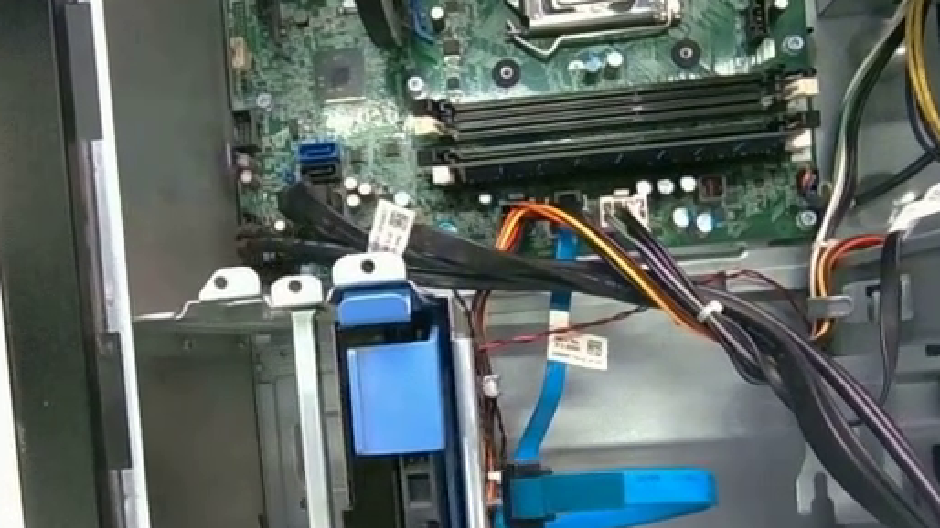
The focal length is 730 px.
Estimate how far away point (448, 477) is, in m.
0.183
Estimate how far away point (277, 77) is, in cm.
31.6
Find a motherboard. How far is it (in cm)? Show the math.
Position in the image: (450, 66)
Endpoints: (231, 81), (814, 81)
Apparent size = 814 - 231 = 583 px
Actual size ~ 24.2 cm
Depth = focal length * actual size / apparent size = 730 * 24.2 / 583 = 30.3 cm
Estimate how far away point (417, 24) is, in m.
0.297
